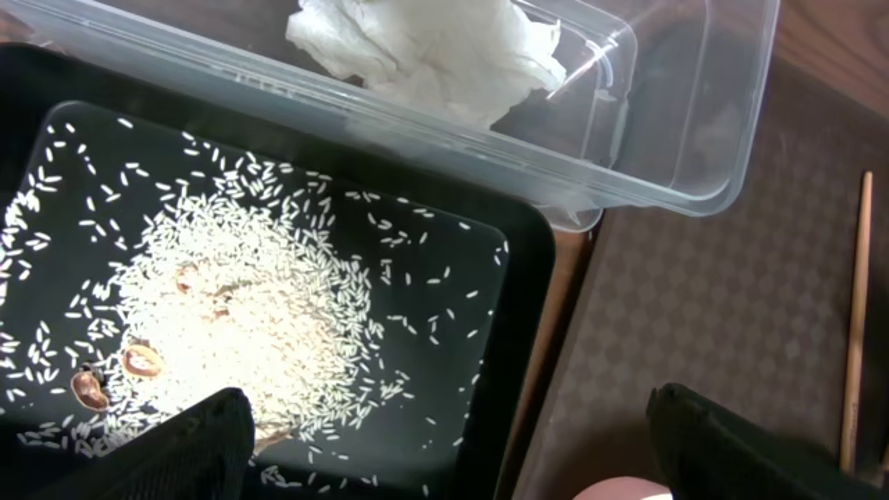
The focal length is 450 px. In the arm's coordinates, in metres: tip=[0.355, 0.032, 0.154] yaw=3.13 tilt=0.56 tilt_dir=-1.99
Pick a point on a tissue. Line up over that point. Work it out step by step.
Tissue: at (449, 54)
Where the gripper would land: (376, 326)
Error right in the image ≈ 0.032 m
Error up in the image ≈ 0.142 m
Image right, in the arm's axes = (cos(yaw), sin(yaw)) = (cos(3.13), sin(3.13)) = (-1.000, 0.012)
Image up, in the arm's axes = (-sin(yaw), cos(yaw)) = (-0.012, -1.000)
Move = error right × image right + error up × image up = 0.032 × (-1.000, 0.012) + 0.142 × (-0.012, -1.000) = (-0.034, -0.142) m
Target = tip + move = (0.355, 0.032) + (-0.034, -0.142) = (0.321, -0.110) m
Length of the move = √((-0.034)² + (-0.142)²) = 0.146 m
Lined up before moving (within 0.02 m)? 0.146 ≥ 0.02, so no
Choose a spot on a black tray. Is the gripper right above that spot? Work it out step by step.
Black tray: at (47, 81)
Where the gripper would land: (376, 326)
Error right in the image ≈ -0.153 m
Error up in the image ≈ 0.115 m
Image right, in the arm's axes = (cos(yaw), sin(yaw)) = (cos(3.13), sin(3.13)) = (-1.000, 0.012)
Image up, in the arm's axes = (-sin(yaw), cos(yaw)) = (-0.012, -1.000)
Move = error right × image right + error up × image up = -0.153 × (-1.000, 0.012) + 0.115 × (-0.012, -1.000) = (0.152, -0.117) m
Target = tip + move = (0.355, 0.032) + (0.152, -0.117) = (0.507, -0.085) m
Length of the move = √(0.152² + (-0.117)²) = 0.192 m
Lined up (within 0.02 m)? 0.192 ≥ 0.02, so no
